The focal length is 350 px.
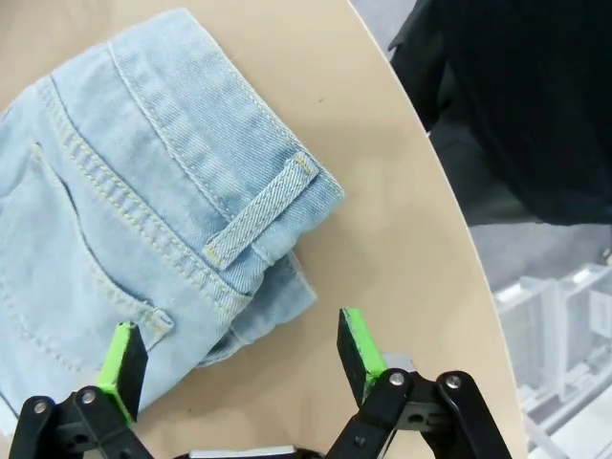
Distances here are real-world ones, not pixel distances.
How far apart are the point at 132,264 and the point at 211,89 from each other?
82 millimetres

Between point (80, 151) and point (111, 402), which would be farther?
point (80, 151)

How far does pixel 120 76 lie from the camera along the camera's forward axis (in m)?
0.13

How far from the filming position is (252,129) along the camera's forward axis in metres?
0.13

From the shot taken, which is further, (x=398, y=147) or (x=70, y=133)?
(x=398, y=147)

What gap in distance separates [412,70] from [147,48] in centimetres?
35.4

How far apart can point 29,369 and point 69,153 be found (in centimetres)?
16.7

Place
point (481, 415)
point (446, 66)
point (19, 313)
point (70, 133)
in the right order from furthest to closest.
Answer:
point (446, 66), point (19, 313), point (70, 133), point (481, 415)

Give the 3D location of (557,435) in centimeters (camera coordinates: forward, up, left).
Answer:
(116.6, -97.1, -122.8)

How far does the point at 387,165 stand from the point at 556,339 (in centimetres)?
137.7

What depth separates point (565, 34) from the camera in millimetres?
152

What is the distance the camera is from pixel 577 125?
0.19 metres

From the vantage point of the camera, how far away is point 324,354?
0.20 metres

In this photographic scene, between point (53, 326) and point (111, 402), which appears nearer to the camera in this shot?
point (111, 402)

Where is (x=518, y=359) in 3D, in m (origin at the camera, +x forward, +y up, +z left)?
(1.102, -0.468, -0.813)

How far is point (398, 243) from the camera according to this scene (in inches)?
7.55

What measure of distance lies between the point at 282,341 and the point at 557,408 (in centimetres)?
180.9

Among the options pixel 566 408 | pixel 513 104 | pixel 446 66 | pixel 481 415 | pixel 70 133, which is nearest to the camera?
pixel 481 415

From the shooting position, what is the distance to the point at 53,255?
0.522 feet

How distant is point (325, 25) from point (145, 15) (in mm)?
113

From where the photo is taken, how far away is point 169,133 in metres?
0.13

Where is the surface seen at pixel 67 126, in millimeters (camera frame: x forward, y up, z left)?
(126, 51, 110)

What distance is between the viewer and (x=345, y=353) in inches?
4.99
